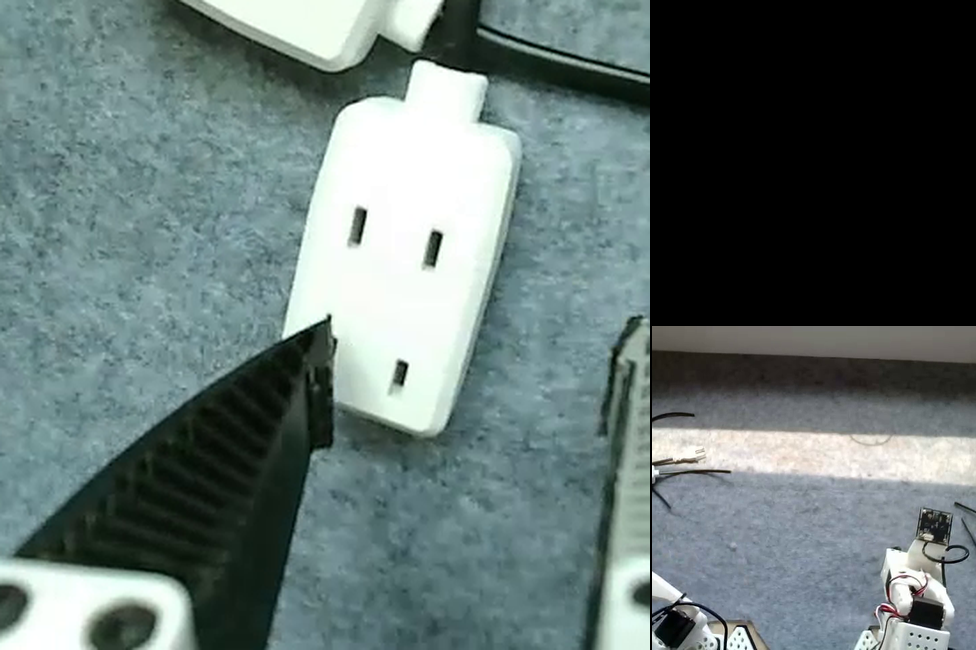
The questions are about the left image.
1. What's the white rectangular plastic outlet socket near column 412, row 252's width? No need to be exact.
I'd put it at 3 cm.
2. Check the length of the white rectangular plastic outlet socket near column 412, row 252. No need to be exact.
That's around 6 cm.
